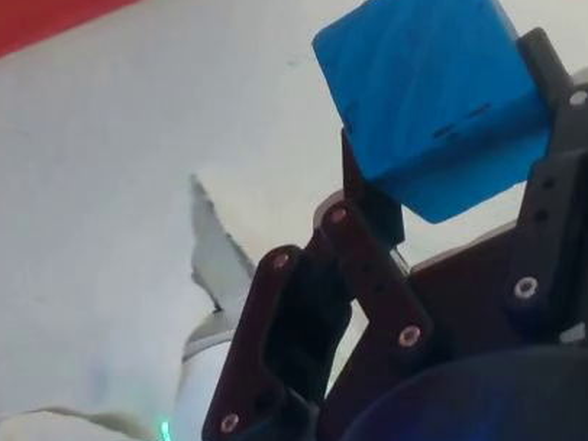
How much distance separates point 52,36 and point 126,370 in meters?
0.324

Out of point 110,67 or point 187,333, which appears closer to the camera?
point 110,67

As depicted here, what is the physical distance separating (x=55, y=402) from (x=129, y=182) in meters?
0.274

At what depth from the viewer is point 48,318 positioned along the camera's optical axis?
0.639m

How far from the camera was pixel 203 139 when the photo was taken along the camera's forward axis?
1.722 ft

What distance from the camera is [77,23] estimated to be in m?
0.428

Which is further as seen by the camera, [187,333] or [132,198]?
[187,333]

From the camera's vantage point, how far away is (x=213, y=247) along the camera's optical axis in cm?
61.3

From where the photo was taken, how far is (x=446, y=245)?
669 millimetres

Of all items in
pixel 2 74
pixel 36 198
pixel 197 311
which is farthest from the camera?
pixel 197 311

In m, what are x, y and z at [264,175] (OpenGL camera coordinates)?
(-0.019, 0.029, -0.562)

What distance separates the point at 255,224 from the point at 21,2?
22.2cm

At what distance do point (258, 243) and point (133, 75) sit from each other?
0.162m

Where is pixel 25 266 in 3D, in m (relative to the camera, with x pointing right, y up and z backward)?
(-0.175, -0.030, -0.587)

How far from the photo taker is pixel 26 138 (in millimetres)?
495

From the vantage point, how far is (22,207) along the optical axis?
0.540 m

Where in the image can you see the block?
(435,81)

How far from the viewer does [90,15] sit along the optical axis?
0.426 meters
